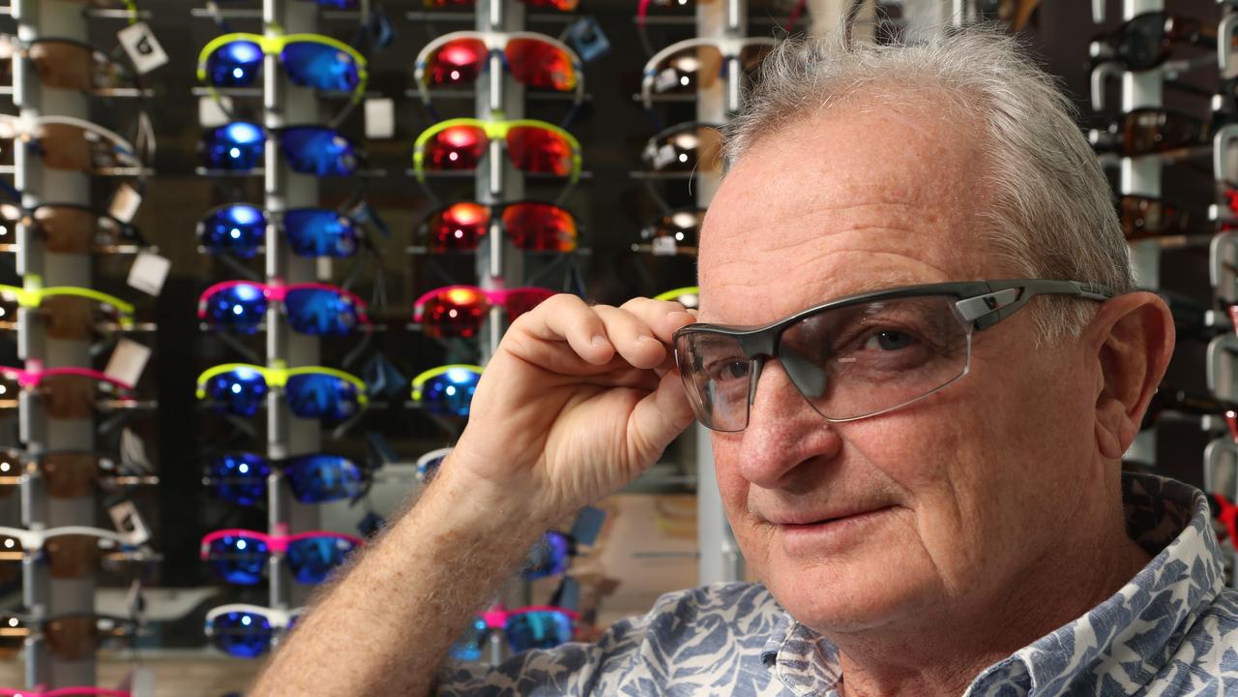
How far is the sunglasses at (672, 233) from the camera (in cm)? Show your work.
Opposite edges: (631, 246), (697, 246)
True size ≈ 15.0 cm
Apparent size = 697 − 631 = 66 px
Focal length ≈ 1010 px
Distance = focal length × true size / apparent size = 1010 × 15.0 / 66 = 229.5 cm
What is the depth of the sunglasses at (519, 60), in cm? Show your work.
Opposite edges: (414, 66), (581, 65)
True size ≈ 38.6 cm
Apparent size = √((581 − 414)² + (66 − 65)²) = 167 px
Distance = focal length × true size / apparent size = 1010 × 38.6 / 167 = 233.4 cm
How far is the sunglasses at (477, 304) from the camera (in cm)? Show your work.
Opposite edges: (415, 300), (545, 300)
True size ≈ 30.0 cm
Apparent size = 545 − 415 = 130 px
Distance = focal length × true size / apparent size = 1010 × 30.0 / 130 = 233.1 cm
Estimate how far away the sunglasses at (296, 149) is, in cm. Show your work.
Opposite edges: (202, 147), (356, 154)
True size ≈ 36.5 cm
Apparent size = √((356 − 202)² + (154 − 147)²) = 154 px
Distance = focal length × true size / apparent size = 1010 × 36.5 / 154 = 239.4 cm
